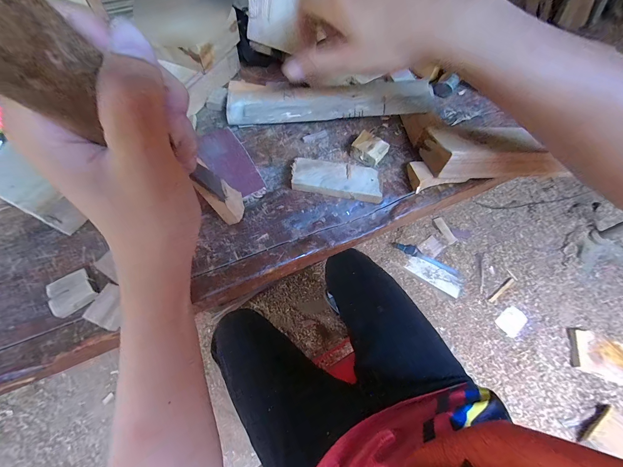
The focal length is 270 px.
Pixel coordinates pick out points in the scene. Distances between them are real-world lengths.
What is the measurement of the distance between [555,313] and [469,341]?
0.47m

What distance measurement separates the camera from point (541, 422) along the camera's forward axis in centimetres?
106.5

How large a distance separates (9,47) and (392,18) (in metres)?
0.23

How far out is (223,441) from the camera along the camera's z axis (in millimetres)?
939

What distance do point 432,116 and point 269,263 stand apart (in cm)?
26.3

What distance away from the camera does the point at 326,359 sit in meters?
1.06

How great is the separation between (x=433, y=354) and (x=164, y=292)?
505mm

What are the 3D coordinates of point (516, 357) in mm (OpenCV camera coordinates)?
(865, 525, 1146)

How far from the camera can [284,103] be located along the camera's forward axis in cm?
33.5

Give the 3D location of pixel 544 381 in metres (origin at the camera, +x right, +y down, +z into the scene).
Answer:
(0.966, 0.612, 1.126)

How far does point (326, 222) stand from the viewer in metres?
0.30

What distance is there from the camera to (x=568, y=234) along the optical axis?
1.44m

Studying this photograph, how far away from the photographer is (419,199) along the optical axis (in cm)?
31.7

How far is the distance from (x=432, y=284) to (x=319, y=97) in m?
1.11

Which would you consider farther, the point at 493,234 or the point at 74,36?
the point at 493,234

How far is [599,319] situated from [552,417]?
21.61 inches

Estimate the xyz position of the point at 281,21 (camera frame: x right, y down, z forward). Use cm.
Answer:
(-3.9, -27.4, 35.0)

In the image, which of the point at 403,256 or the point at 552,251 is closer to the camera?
the point at 403,256

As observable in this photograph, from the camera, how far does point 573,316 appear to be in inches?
49.79

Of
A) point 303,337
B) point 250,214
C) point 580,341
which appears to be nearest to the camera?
point 250,214

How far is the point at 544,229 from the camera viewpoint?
4.823 ft

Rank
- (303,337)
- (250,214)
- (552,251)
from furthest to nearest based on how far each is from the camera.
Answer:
(552,251) → (303,337) → (250,214)

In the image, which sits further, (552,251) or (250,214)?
(552,251)
